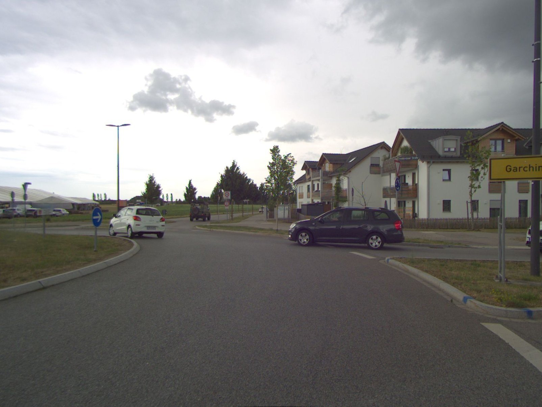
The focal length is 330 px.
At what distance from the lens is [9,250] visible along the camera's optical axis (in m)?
8.57

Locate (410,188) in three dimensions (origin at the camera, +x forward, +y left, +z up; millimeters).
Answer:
(34032, -14311, 1512)

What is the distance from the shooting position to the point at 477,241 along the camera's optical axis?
15.0 m

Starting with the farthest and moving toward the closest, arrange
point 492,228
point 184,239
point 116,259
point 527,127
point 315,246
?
point 527,127 → point 492,228 → point 184,239 → point 315,246 → point 116,259

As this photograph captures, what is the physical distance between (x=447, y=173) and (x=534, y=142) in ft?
29.3

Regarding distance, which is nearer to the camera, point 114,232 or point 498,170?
point 498,170

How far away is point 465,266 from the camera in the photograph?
311 inches

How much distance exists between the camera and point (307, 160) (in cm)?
5875

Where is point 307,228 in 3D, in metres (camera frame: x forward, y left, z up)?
(12.86, -1.42, -0.94)

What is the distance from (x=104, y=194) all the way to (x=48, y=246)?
2068mm

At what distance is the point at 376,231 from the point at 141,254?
25.9ft

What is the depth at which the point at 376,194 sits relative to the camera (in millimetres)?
45147

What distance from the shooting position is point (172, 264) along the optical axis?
821 cm

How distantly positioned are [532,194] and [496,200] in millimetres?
3603

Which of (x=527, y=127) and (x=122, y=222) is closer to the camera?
(x=122, y=222)

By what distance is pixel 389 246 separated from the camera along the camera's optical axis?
12.5 m

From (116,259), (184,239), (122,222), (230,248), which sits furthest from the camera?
(122,222)

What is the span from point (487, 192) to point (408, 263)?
2978 centimetres

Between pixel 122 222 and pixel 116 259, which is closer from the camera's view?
pixel 116 259

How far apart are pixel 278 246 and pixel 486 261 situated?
638cm

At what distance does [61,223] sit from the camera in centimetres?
3021

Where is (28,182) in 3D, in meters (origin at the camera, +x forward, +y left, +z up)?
(29.08, 20.73, 1.74)

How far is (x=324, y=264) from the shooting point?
27.3 ft
